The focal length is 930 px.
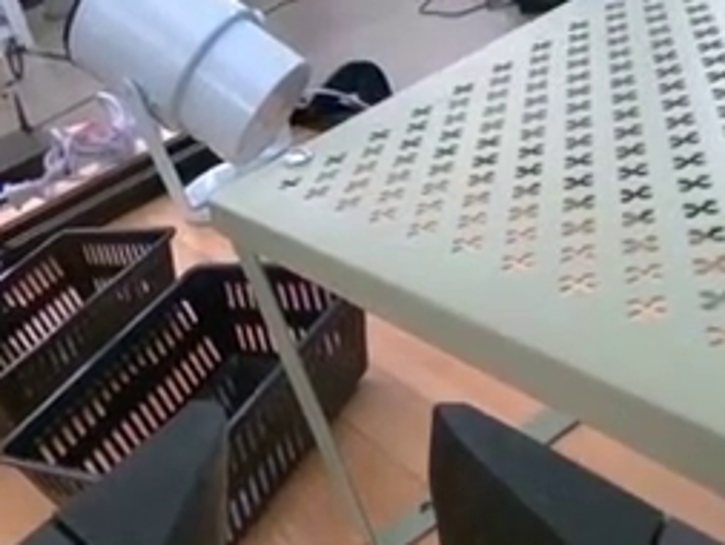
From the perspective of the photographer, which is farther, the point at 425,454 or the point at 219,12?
the point at 219,12

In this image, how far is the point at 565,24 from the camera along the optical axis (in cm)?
30.9

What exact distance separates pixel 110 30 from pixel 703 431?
573 millimetres

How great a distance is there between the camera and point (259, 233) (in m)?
0.249

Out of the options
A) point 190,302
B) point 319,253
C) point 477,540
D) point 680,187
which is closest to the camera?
point 477,540

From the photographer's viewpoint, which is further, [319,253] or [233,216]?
[233,216]

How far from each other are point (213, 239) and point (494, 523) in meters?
0.577

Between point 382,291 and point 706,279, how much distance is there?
0.065 metres

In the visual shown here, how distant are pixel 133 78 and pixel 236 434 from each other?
0.351 metres

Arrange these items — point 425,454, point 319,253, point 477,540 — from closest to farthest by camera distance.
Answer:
point 477,540, point 319,253, point 425,454

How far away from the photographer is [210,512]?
3.43 inches

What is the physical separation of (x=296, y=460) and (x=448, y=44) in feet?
10.253

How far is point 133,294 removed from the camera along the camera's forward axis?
51.8 centimetres

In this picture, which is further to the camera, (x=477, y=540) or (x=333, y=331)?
(x=333, y=331)

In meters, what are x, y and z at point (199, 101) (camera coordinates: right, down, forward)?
(-0.113, -0.117, 0.632)

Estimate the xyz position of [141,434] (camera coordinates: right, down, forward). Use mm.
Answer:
(-108, 79, 443)

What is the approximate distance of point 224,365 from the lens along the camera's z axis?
18.86 inches

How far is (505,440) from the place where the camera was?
0.309ft

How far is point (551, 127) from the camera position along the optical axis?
243 millimetres

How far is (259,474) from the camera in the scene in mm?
380

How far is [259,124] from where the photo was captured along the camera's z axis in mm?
651

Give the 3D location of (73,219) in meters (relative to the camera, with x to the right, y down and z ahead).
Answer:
(-0.244, -0.045, 0.763)

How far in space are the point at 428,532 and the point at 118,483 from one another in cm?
28.2
